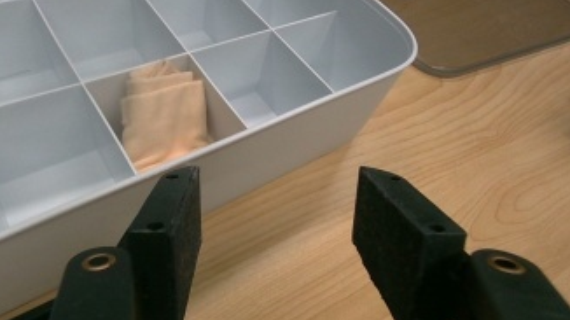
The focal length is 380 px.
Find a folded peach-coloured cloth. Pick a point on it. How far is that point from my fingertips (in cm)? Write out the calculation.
Where the fingertips would meet: pixel (275, 200), depth ≈ 11.4 cm
Folded peach-coloured cloth: pixel (163, 114), depth ≈ 20.0 cm
Ahead = object depth - fingertip depth = 20.0 - 11.4 = 8.6 cm
Right of the fingertips ≈ -5.2 cm
Down from the fingertips ≈ -4.0 cm
Straight-line distance = √(ahead² + right² + down²) = √(8.6² + (-5.2)² + (-4.0)²) = 10.8 cm
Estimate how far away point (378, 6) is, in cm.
24.2
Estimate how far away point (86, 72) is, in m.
0.270
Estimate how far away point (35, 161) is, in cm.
21.4
